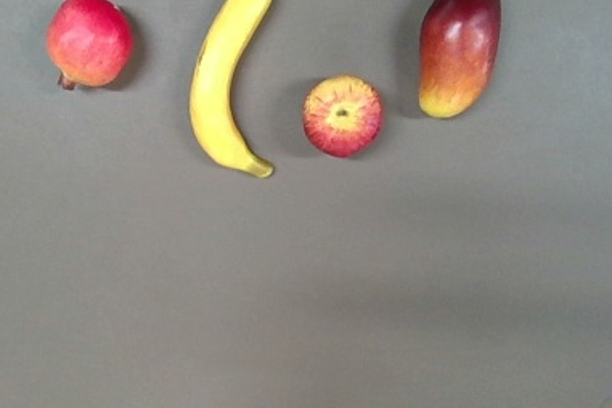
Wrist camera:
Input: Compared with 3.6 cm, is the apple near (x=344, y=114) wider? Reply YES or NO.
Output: YES
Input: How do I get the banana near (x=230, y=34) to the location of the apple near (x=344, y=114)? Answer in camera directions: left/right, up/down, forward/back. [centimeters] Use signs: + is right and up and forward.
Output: [+10.0, -7.6, -1.7]
